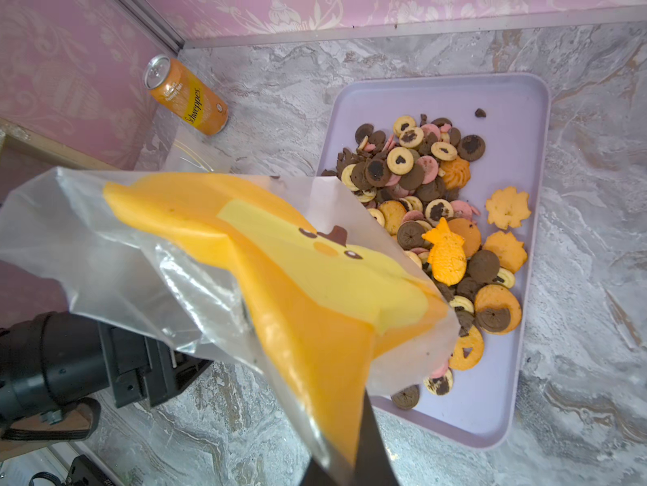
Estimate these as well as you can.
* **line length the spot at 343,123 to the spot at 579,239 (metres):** 0.313
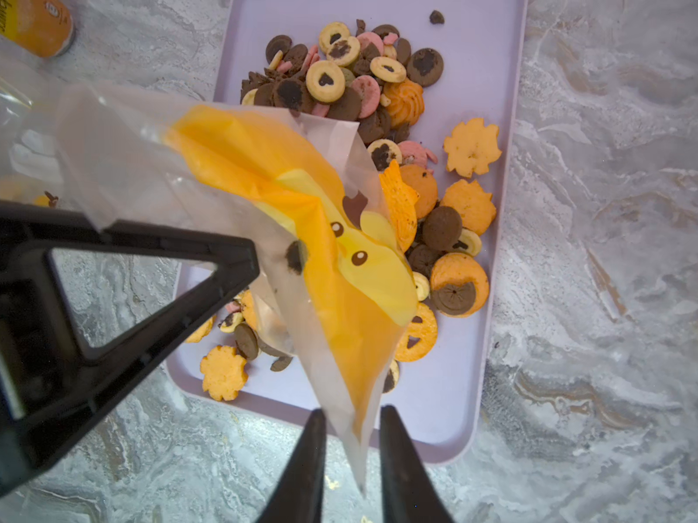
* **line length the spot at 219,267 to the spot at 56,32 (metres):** 0.424
